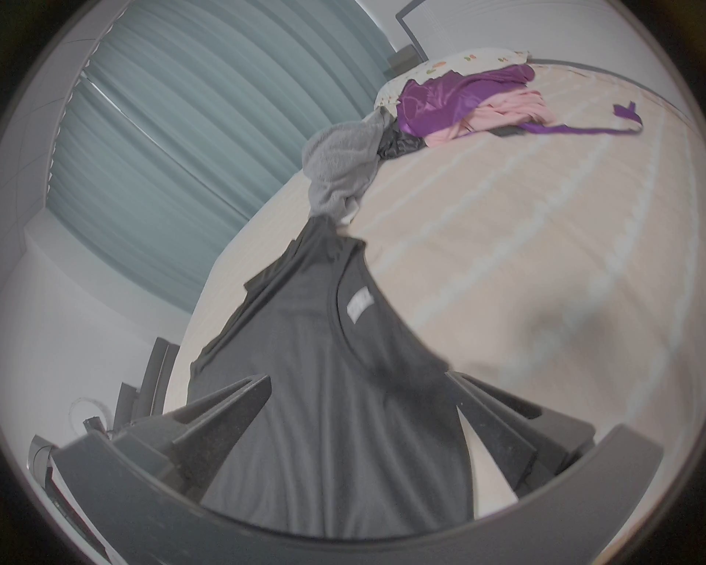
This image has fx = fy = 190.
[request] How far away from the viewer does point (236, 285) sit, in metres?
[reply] Around 0.519 metres.
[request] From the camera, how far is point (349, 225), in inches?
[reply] Around 11.5 inches.
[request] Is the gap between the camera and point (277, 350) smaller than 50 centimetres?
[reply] Yes.
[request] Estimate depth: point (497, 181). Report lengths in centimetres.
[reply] Around 16.5 centimetres.
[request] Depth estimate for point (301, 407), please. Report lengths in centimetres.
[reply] Around 16.6 centimetres.
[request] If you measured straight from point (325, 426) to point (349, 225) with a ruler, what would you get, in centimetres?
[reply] Around 26.3 centimetres.
